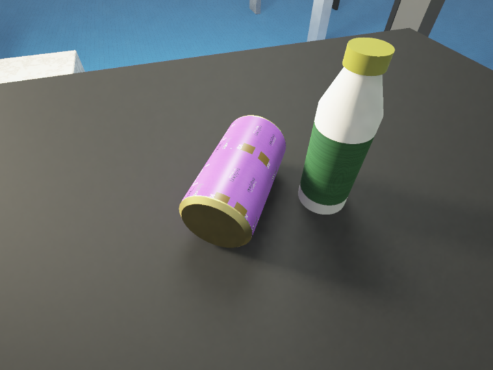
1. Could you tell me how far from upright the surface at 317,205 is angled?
1°
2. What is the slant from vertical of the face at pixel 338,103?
21°
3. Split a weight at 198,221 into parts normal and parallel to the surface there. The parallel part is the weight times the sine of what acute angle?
90°
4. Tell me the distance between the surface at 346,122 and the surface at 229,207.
11 cm
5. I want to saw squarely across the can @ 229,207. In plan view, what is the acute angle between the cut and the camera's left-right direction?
18°
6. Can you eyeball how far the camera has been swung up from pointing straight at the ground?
42°
